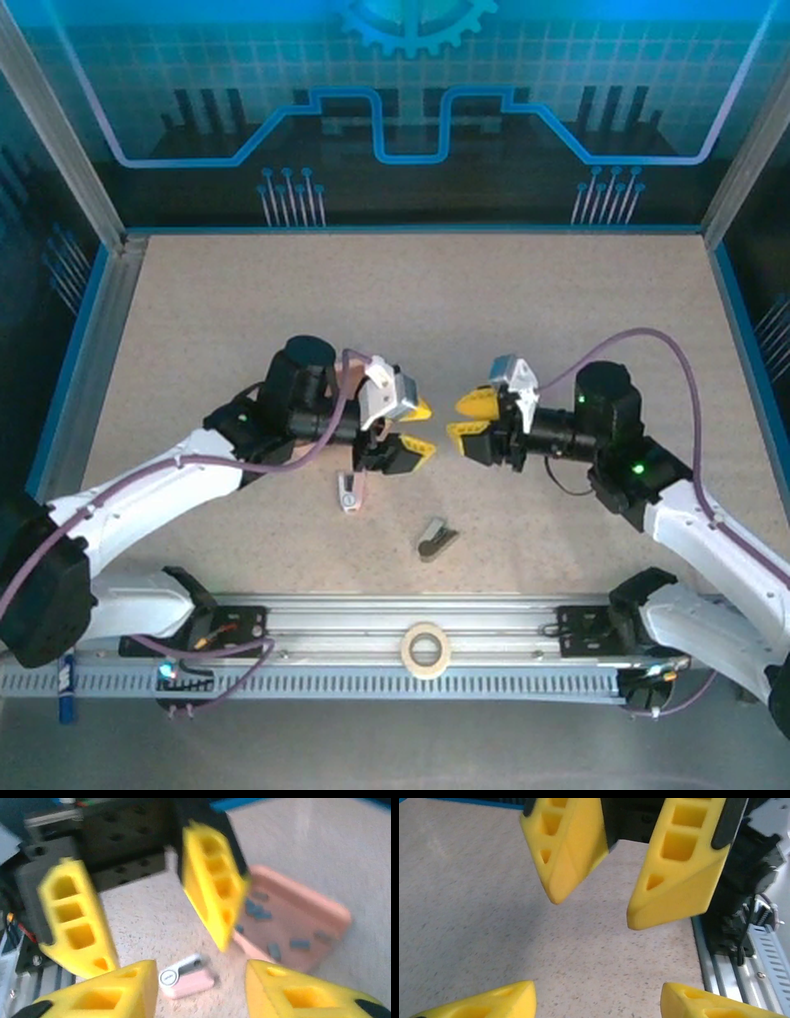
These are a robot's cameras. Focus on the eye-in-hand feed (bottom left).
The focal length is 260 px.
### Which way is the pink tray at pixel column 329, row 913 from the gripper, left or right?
Right.

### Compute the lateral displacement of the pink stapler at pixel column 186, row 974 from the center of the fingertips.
0.6 in to the left.

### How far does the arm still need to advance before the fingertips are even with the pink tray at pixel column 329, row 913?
9.2 in.

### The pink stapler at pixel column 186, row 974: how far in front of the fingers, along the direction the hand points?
6.7 in.

